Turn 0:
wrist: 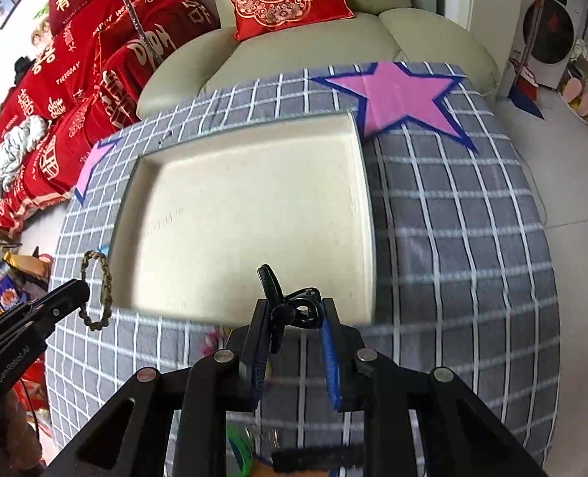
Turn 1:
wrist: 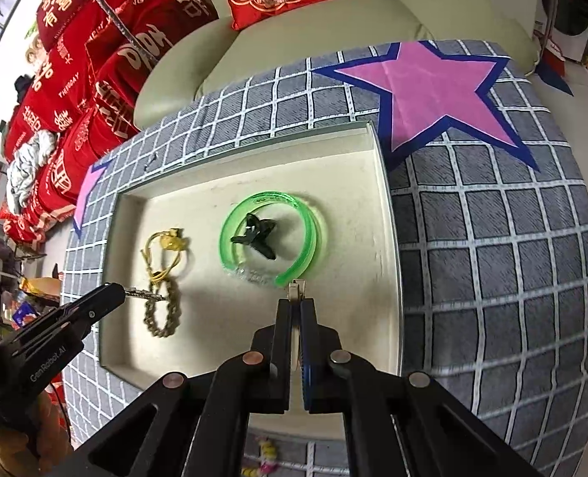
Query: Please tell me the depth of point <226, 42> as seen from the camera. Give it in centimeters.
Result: 57.3 cm
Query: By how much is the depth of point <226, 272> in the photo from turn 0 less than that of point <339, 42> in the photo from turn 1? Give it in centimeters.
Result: 13.6 cm
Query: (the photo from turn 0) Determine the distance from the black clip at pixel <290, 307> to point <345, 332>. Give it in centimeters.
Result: 3.6 cm
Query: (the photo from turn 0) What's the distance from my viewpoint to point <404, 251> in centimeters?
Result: 21.5 cm
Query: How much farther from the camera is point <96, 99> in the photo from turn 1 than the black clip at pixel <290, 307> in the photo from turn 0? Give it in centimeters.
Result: 46.3 cm
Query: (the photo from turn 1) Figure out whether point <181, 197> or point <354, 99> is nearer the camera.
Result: point <354, 99>
